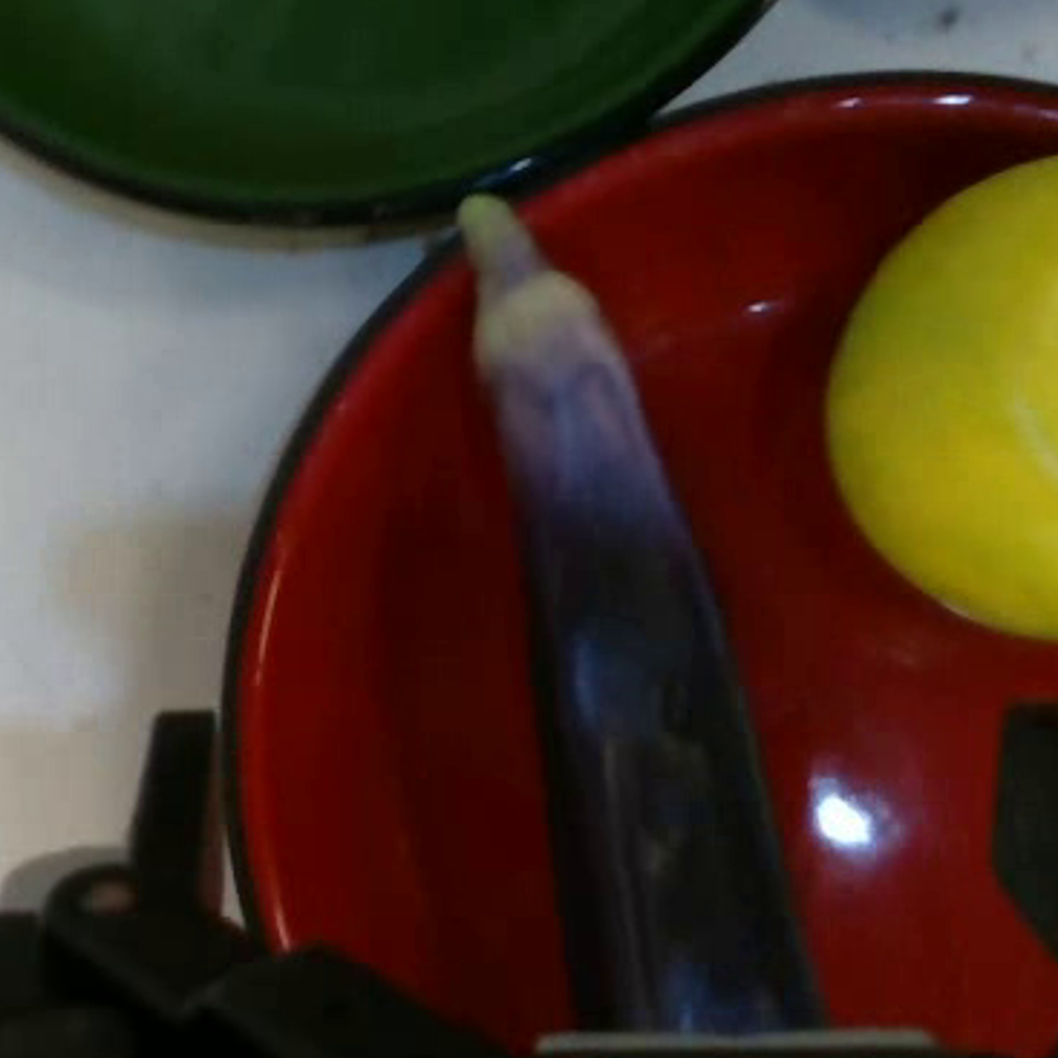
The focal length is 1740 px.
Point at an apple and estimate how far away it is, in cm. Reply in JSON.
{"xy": [1027, 428], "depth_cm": 28.5}
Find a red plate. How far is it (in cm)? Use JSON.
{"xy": [364, 719], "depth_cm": 34.0}
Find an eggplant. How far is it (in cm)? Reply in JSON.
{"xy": [624, 632], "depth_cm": 30.5}
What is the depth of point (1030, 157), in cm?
32.0
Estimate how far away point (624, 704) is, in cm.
30.5
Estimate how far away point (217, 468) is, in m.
0.365
